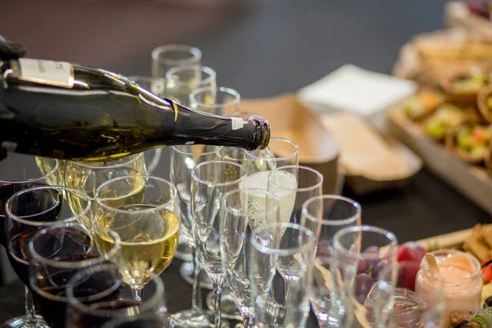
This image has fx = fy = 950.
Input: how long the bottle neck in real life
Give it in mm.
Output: ~79 millimeters.
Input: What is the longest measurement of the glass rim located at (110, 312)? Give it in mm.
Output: ~63 millimeters.
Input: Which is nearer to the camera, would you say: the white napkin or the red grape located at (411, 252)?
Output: The red grape.
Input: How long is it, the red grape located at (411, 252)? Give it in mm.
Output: ~28 millimeters.
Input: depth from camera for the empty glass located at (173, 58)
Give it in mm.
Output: ~1202 millimeters.
